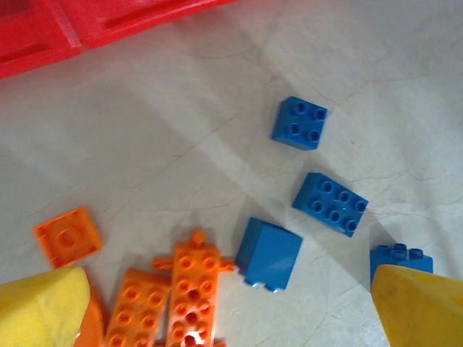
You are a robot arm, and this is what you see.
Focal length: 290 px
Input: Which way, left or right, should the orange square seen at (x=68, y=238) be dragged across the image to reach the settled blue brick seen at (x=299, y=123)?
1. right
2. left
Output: 1
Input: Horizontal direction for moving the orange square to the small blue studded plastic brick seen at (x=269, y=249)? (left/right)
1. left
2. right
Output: 2
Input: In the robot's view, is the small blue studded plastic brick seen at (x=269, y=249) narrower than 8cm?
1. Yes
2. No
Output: 1
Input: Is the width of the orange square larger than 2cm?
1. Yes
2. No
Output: 1
